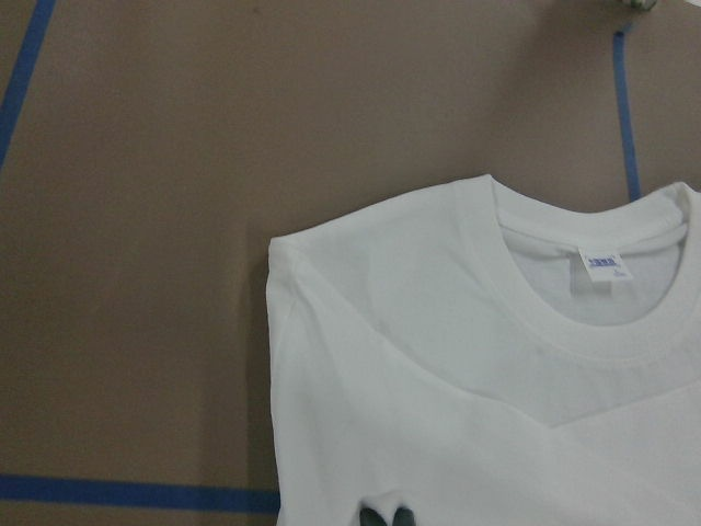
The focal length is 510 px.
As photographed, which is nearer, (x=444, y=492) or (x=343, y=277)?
(x=444, y=492)

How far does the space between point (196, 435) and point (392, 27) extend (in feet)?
0.958

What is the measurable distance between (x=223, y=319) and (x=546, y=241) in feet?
0.682

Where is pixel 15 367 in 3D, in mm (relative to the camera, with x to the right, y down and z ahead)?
(-160, 49, 243)

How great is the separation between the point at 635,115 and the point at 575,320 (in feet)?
0.591

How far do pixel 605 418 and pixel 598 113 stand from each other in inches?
8.65

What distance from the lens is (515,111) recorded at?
1.181 feet

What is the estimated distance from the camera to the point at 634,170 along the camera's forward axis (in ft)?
1.211

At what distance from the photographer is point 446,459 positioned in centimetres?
26.4

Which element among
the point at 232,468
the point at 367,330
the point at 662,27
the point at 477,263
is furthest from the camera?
the point at 662,27

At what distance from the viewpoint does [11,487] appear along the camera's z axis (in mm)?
228

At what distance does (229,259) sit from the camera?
0.927 ft

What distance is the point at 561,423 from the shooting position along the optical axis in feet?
0.964

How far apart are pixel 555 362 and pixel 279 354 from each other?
165 millimetres

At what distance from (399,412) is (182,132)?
0.201 meters

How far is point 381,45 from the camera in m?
0.351

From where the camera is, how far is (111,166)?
0.282m

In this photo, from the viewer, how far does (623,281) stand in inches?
13.23

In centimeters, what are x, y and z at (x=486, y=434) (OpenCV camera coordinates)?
(7.4, 9.2, 27.7)

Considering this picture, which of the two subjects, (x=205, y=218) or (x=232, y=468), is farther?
(x=205, y=218)

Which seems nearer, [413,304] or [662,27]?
[413,304]

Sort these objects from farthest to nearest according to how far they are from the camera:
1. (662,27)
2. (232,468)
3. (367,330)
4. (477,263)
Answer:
(662,27)
(477,263)
(367,330)
(232,468)

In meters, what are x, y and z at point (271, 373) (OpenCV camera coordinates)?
(-0.041, 0.055, 0.260)
